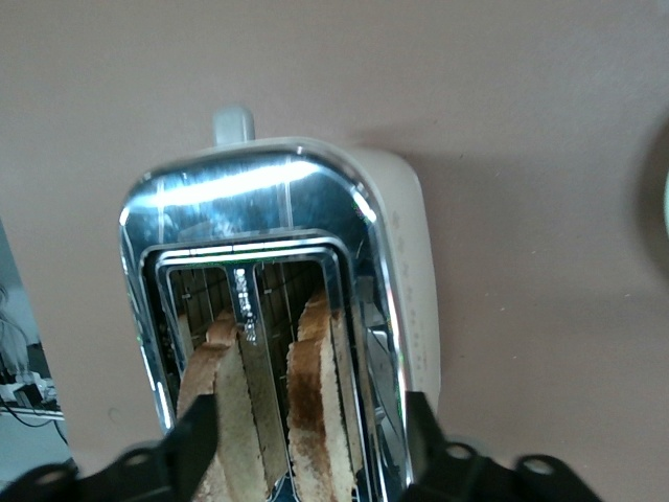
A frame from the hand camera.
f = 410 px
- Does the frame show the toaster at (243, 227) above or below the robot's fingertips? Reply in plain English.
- The toaster at (243, 227) appears above the robot's fingertips in the frame.
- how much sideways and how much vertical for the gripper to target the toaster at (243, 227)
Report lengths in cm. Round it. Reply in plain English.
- To center the toaster on the tool axis, the gripper moves 3 cm left and 7 cm up.
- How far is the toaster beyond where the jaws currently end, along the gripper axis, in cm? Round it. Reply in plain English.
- Ignoring sideways offset, the toaster is ahead of the fingertips along the approach axis by 4 cm.
